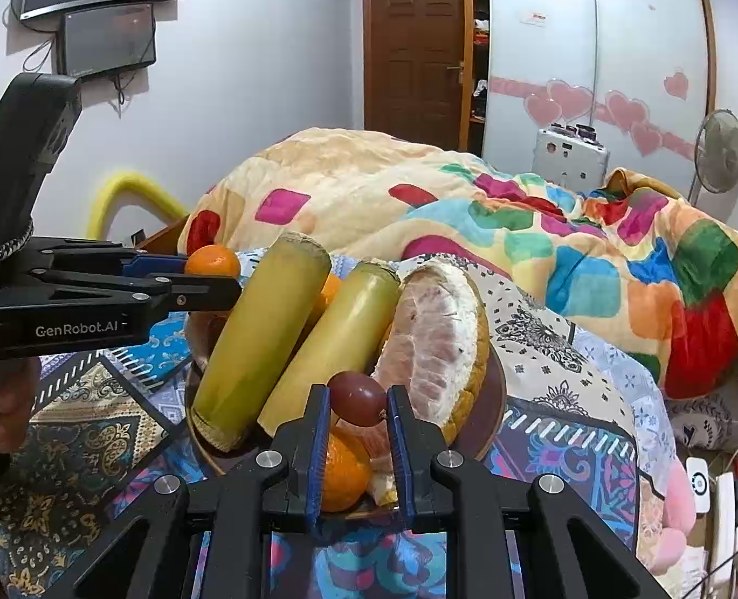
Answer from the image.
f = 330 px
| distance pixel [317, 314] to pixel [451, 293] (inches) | 3.0 |
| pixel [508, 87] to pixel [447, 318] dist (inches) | 76.3 |
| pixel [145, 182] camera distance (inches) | 40.4 |
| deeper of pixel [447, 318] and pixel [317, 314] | pixel [317, 314] |
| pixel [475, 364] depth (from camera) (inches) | 5.2 |
